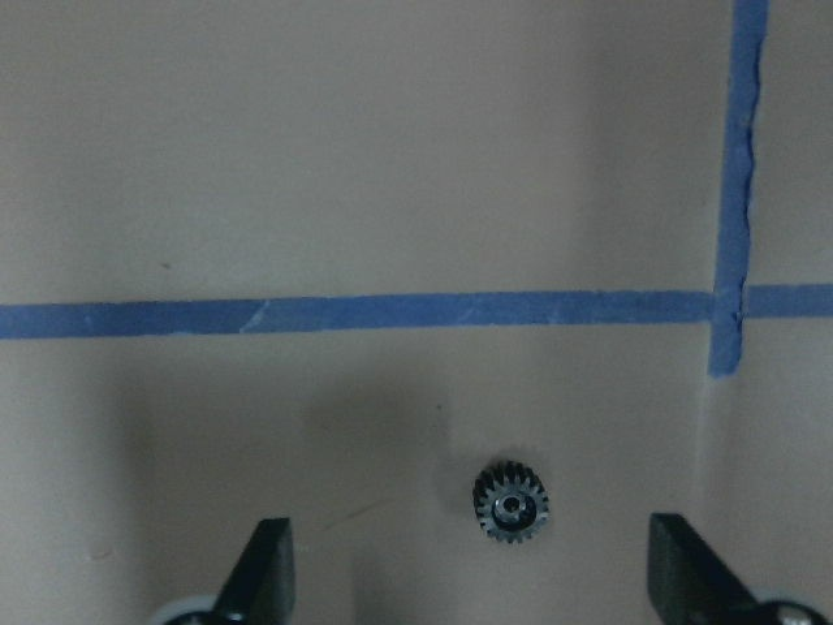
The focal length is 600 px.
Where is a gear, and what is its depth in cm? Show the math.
Pixel: (510, 495)
Opposite edges: (495, 466), (526, 538)
Span in pixels = sqrt((526 - 495)^2 + (538 - 466)^2) = 78 px
Physical span ≈ 2.4 cm
Distance = focal length * physical span / span in pixels = 600 * 2.4 / 78 = 18.5 cm
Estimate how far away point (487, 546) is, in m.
0.189
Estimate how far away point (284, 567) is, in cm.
13.8
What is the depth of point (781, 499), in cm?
18.9
